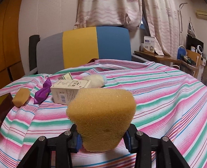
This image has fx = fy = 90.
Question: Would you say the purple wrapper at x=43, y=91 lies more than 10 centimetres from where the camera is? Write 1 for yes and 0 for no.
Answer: 1

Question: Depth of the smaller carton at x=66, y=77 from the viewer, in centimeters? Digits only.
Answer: 28

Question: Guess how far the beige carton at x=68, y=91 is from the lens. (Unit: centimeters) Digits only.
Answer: 20

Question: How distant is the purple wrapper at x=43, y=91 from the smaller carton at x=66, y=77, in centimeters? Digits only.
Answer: 9

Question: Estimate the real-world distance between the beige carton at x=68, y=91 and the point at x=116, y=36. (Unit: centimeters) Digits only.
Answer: 91

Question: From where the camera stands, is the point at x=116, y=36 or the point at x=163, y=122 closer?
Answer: point at x=163, y=122

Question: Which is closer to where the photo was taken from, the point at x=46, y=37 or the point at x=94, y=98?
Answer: point at x=94, y=98

